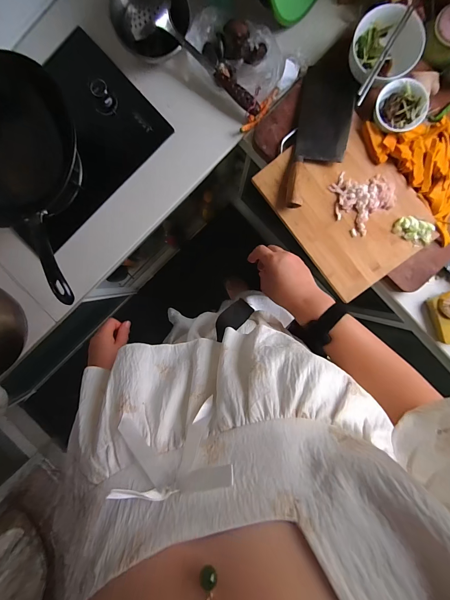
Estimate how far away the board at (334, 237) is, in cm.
58.0
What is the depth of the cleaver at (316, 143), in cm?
55.6
